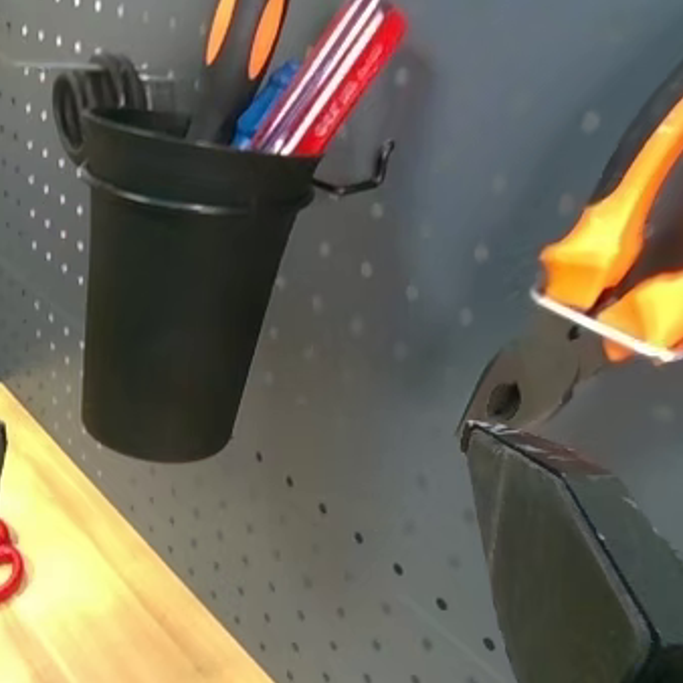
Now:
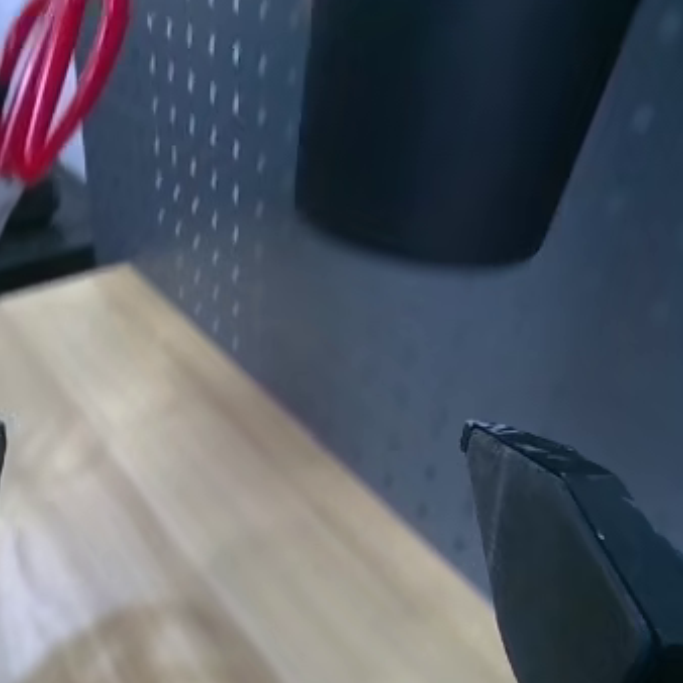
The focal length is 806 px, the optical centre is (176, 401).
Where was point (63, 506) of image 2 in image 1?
out of view
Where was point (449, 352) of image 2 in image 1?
[224, 483]
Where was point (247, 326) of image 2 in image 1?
[93, 446]
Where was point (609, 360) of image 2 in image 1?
[311, 499]
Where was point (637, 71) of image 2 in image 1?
[309, 324]
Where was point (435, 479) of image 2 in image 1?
[221, 574]
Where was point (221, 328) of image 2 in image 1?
[74, 445]
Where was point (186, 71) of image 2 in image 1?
[47, 248]
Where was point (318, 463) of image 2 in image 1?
[143, 559]
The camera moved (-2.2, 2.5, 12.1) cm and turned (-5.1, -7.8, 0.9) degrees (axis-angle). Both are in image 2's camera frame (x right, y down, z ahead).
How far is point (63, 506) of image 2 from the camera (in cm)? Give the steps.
Same point in image 1: out of view, so can't triangulate
Depth ≈ 40.9 cm
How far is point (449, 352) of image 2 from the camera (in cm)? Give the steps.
Same point in image 1: (224, 483)
Lens distortion: small
Without the rotation = (224, 483) rotated by (5.1, 7.8, -0.9) degrees = (336, 410)
Parallax in x = 336 - 449 = -113 px
Pixels from centre = 336 - 176 = 160 px
Depth = (focal length × move right - pixels from centre × move ahead) / parallax = (806 × (-2.2) - 160 × 12.1) / (-113) = (-1773.2 - 1936) / (-113) = -3709.2 / (-113) = 32.8 cm
